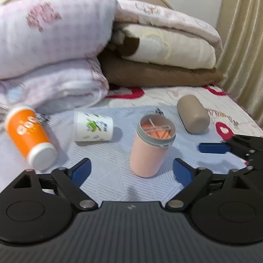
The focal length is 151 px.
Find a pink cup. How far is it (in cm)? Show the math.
Pixel: (148, 151)
Endpoints: (134, 137), (166, 153)
Size in pixels = √((166 - 134)² + (153 - 137)²) = 36 px
Physical size ≈ 5.7 cm
Distance = focal length × physical size / size in pixels = 151 × 5.7 / 36 = 23.9 cm
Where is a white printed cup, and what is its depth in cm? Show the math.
Pixel: (94, 128)
Endpoints: (73, 126), (113, 127)
Size in pixels = √((113 - 73)² + (127 - 126)²) = 40 px
Physical size ≈ 8.2 cm
Distance = focal length × physical size / size in pixels = 151 × 8.2 / 40 = 31.0 cm
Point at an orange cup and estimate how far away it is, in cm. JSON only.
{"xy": [28, 135], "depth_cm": 23.1}
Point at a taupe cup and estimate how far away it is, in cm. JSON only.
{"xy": [192, 116], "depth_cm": 37.4}
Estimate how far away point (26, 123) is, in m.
0.246
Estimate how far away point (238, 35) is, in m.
0.793
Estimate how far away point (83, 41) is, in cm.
32.5
